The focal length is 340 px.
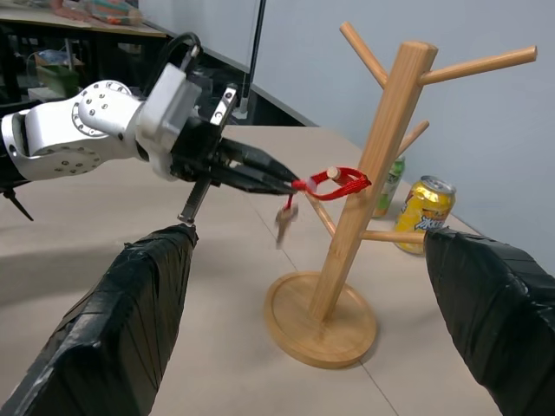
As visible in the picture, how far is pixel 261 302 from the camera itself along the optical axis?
389mm

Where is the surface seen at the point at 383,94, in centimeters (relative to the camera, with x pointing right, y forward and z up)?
(8.4, 25.5, 8.4)

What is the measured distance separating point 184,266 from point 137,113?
0.225 meters

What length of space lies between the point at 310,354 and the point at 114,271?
0.294 meters

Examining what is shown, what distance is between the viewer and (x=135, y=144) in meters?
0.284

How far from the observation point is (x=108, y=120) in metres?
0.276

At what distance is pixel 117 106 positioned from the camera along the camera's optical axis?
0.915ft

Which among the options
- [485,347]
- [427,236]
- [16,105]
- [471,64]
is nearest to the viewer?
[485,347]

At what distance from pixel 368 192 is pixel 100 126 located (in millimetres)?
227

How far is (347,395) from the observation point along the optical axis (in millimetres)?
313

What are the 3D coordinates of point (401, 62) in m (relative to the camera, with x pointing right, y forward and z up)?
(0.092, 0.239, 0.102)

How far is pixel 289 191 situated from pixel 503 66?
0.167 metres

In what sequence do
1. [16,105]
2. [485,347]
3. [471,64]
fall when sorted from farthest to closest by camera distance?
[16,105] → [471,64] → [485,347]

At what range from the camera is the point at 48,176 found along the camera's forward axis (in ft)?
0.982

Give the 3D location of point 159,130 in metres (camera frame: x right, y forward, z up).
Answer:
(-0.073, 0.221, 0.050)

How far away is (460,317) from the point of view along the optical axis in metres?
0.081

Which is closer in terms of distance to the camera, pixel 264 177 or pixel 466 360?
pixel 466 360

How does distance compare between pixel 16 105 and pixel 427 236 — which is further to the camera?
pixel 16 105

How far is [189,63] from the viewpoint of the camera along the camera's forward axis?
23.4 cm

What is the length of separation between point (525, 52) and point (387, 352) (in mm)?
296

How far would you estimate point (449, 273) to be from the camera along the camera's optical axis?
0.281 feet

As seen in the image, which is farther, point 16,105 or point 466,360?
point 16,105

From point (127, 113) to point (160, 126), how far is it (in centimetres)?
7.8
